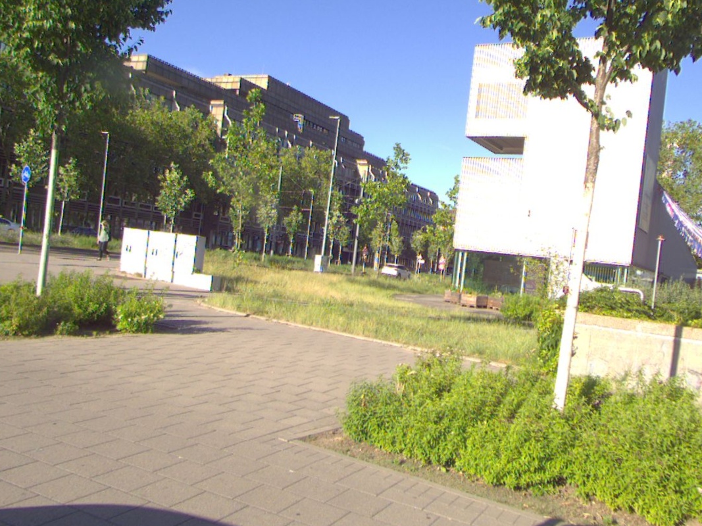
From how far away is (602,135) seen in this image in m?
5.18

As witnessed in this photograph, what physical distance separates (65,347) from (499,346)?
655 cm

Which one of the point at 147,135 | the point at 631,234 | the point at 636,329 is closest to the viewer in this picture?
the point at 636,329

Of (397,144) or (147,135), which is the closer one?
(397,144)

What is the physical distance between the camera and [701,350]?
25.9 ft

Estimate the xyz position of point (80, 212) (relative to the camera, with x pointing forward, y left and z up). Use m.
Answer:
(78.28, 31.41, 5.60)

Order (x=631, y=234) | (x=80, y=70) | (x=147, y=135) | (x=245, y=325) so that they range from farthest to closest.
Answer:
(x=147, y=135) > (x=631, y=234) > (x=245, y=325) > (x=80, y=70)

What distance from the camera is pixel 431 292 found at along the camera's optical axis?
3641 cm

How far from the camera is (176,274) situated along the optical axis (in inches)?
769

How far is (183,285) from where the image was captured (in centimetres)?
1925

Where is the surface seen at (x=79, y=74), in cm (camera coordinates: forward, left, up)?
(920, 368, 247)

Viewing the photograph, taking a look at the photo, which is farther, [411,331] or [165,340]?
[411,331]

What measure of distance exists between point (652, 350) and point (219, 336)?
5.85 m

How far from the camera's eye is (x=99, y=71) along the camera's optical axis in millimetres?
9141

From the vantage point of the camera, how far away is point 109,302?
9.01 metres

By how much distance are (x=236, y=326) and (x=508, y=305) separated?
615 inches

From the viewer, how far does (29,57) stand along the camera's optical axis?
28.3 ft

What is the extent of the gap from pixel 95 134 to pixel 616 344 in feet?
230

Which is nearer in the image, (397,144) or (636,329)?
(636,329)

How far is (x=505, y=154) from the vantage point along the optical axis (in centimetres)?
3890

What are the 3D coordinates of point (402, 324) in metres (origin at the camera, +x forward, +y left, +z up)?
(12.12, -0.97, -1.12)

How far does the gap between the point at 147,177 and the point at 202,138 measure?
38.5 ft

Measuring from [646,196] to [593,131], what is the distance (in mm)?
29562
